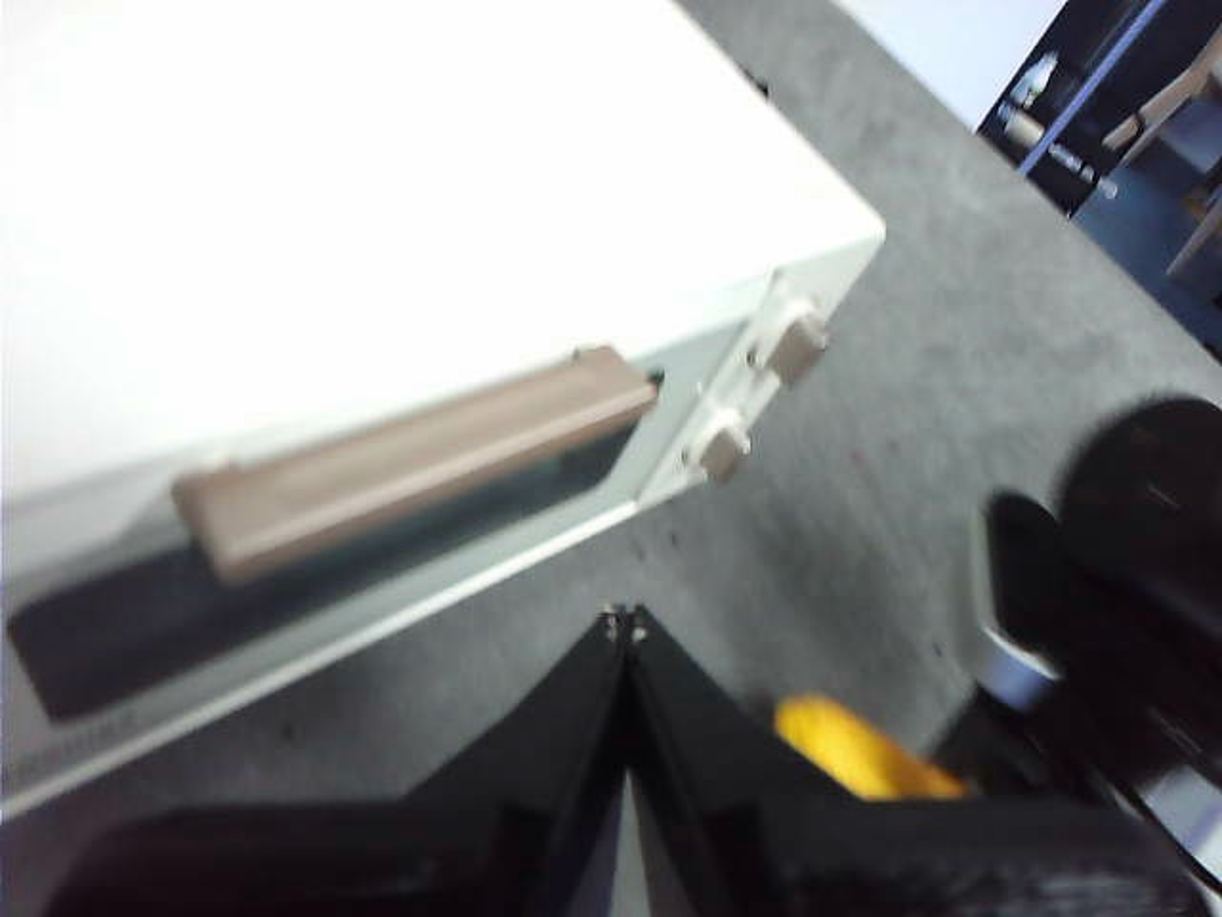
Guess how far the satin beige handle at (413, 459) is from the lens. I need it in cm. 22.4 cm
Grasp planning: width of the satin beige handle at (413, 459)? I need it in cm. 2.6 cm
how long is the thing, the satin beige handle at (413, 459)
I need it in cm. 13.4 cm
